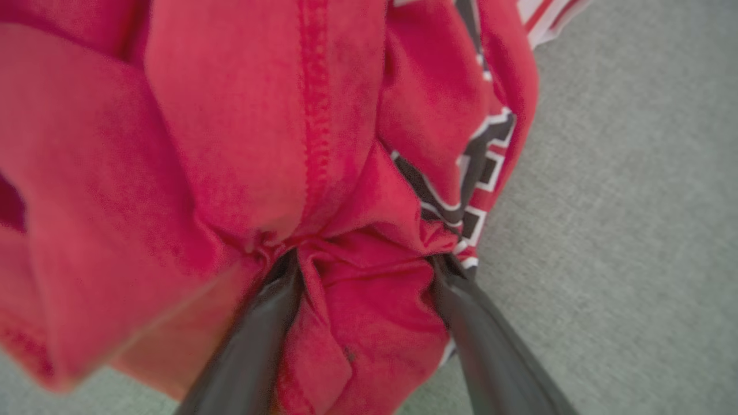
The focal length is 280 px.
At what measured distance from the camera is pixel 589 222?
0.345 ft

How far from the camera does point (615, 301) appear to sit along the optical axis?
10.1cm

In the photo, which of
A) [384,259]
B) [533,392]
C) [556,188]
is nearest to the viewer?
[533,392]

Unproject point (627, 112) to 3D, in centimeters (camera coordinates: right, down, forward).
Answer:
(10.6, -3.6, 11.1)

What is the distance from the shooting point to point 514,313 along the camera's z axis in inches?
3.98

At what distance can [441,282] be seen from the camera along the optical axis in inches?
3.11

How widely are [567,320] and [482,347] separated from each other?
0.204 ft

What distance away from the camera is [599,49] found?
0.116 metres

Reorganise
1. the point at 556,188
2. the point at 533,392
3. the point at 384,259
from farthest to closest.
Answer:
the point at 556,188, the point at 384,259, the point at 533,392

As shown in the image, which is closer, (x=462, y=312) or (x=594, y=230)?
(x=462, y=312)

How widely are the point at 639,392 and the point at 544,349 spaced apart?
40 millimetres

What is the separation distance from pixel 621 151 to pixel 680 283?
0.055m

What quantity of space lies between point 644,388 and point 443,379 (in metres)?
0.075

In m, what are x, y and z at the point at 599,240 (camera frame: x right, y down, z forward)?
(0.087, 0.015, 0.104)

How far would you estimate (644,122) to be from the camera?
0.111 m

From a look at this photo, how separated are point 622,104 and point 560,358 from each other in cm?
10.4

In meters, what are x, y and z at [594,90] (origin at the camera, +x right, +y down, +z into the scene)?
(0.093, -0.045, 0.113)

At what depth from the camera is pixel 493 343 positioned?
0.060 metres

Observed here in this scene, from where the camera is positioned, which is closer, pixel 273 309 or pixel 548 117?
pixel 273 309

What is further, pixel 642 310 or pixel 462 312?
pixel 642 310

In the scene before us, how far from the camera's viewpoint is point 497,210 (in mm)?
106

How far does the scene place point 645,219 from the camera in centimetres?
10.5
